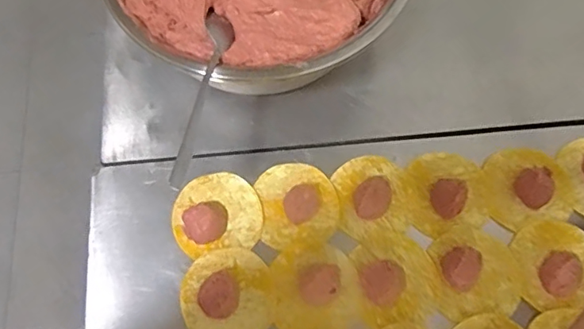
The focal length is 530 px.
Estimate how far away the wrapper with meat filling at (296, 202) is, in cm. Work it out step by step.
Opposite edges: (296, 163), (296, 249)
Actual span parallel to the image plane ≈ 8.0 cm
Span in the image = 249 - 163 = 86 px
Distance = focal length × actual span / span in the image = 530 × 8.0 / 86 = 49.3 cm
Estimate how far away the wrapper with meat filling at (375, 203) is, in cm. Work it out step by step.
Opposite edges: (362, 155), (378, 238)
Actual span parallel to the image plane ≈ 7.8 cm
Span in the image = √((378 - 362)² + (238 - 155)²) = 85 px
Distance = focal length × actual span / span in the image = 530 × 7.8 / 85 = 48.6 cm
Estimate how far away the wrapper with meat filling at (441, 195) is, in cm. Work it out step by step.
Opposite edges: (435, 152), (435, 239)
Actual span parallel to the image plane ≈ 8.0 cm
Span in the image = 239 - 152 = 87 px
Distance = focal length × actual span / span in the image = 530 × 8.0 / 87 = 48.7 cm
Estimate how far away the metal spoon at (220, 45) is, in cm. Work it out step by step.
Opposite edges: (218, 13), (178, 190)
Actual span parallel to the image plane ≈ 14.2 cm
Span in the image = √((218 - 178)² + (190 - 13)²) = 181 px
Distance = focal length × actual span / span in the image = 530 × 14.2 / 181 = 41.6 cm
